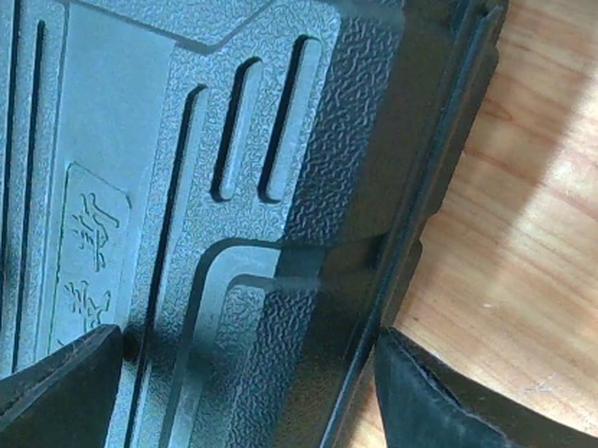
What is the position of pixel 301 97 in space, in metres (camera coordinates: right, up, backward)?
(0.000, 0.023, -0.103)

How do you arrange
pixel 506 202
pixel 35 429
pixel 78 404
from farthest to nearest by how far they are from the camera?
pixel 506 202 → pixel 78 404 → pixel 35 429

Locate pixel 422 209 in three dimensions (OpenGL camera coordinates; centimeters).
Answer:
(2.7, 0.3, -12.6)

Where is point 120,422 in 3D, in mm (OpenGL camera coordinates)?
(-50, -56, -152)

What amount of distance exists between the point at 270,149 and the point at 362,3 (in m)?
0.030

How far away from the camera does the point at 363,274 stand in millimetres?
122

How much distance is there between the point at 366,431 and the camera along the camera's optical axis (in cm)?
18.5

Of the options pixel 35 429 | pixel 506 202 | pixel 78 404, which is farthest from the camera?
pixel 506 202

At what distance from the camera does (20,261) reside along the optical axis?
17.3 cm

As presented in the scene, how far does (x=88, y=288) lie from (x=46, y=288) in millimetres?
24

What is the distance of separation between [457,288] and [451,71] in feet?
0.232

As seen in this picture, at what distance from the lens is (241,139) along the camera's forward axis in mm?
112

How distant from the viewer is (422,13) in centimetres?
9.9

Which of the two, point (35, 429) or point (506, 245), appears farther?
point (506, 245)

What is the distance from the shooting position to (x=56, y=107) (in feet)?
0.488

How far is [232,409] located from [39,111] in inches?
3.84

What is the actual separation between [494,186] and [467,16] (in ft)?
0.188

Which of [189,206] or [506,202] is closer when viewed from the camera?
[189,206]

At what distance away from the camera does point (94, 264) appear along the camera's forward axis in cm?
14.9

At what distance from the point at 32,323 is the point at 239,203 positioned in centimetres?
10.3

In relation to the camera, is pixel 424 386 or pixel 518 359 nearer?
pixel 424 386

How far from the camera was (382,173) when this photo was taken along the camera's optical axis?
0.361 ft

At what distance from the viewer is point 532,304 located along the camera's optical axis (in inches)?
5.86
